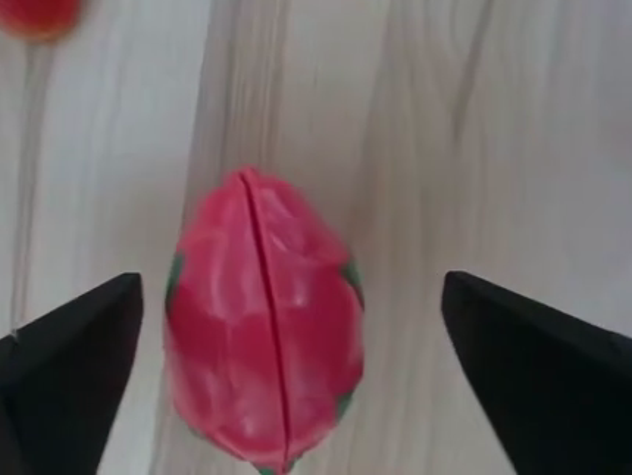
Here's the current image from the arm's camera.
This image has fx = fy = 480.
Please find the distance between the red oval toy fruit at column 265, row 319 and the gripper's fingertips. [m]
0.024 metres
